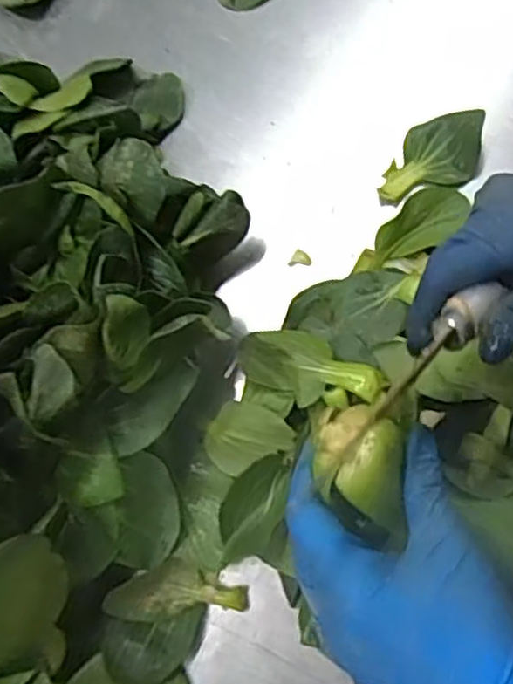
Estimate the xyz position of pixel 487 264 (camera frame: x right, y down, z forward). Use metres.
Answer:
(0.103, -0.034, 0.293)

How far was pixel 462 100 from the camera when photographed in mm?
477

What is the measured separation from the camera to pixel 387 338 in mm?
429

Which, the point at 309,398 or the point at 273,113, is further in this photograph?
the point at 273,113

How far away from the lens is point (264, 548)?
17.73 inches

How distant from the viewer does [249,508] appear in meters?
0.450

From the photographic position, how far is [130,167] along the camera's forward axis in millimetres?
411

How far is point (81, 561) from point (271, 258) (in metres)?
0.222

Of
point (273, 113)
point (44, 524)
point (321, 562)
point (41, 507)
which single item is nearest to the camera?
point (321, 562)

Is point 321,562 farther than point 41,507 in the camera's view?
No

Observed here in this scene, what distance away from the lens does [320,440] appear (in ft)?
1.003

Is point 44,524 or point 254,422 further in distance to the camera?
point 254,422

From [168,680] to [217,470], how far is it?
115 mm

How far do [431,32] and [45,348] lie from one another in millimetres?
362

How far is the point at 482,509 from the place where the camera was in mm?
325

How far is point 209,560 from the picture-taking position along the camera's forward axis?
1.497 feet

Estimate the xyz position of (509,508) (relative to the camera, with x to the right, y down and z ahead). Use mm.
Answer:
(120, 77, 327)

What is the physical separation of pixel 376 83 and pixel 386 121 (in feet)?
0.114

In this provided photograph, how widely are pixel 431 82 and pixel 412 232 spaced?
0.420ft

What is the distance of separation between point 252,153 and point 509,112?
0.650 feet

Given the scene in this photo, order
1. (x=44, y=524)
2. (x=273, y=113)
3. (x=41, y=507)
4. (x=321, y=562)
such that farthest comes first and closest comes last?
(x=273, y=113) → (x=41, y=507) → (x=44, y=524) → (x=321, y=562)

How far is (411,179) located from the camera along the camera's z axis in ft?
1.550

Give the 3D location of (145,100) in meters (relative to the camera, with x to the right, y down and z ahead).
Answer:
(-0.083, -0.184, 0.514)
